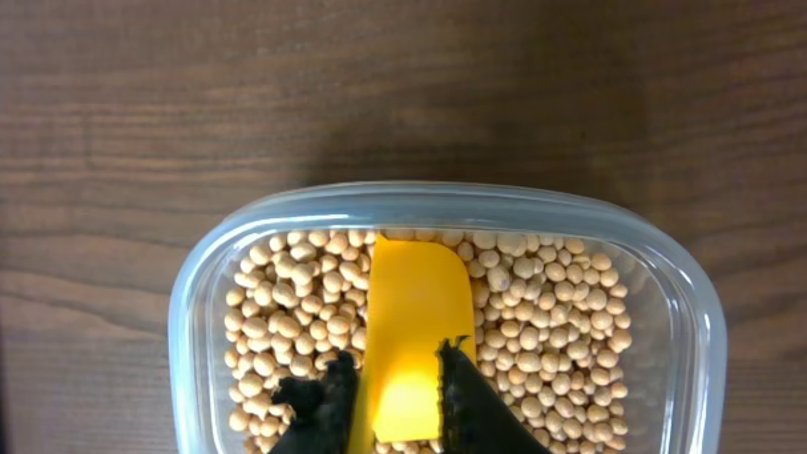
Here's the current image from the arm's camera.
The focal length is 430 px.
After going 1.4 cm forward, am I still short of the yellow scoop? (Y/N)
Y

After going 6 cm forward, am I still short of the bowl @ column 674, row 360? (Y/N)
N

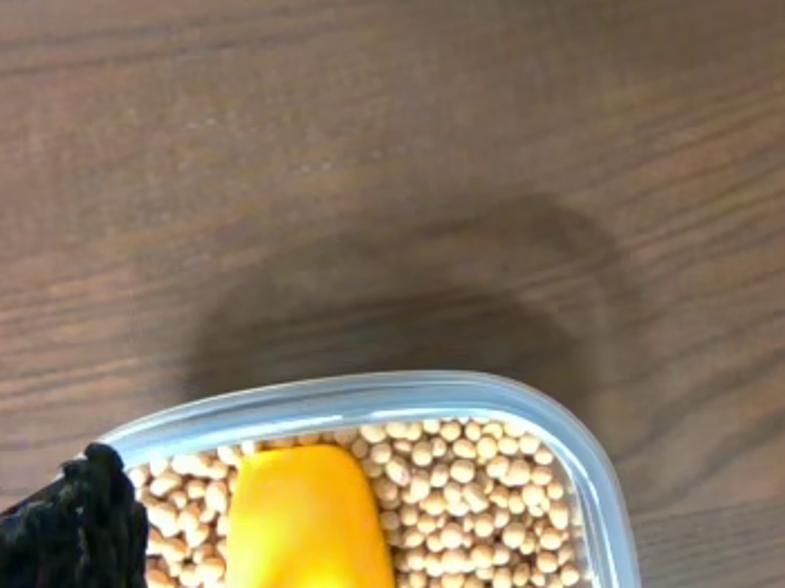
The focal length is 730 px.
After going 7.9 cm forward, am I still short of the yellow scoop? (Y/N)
N

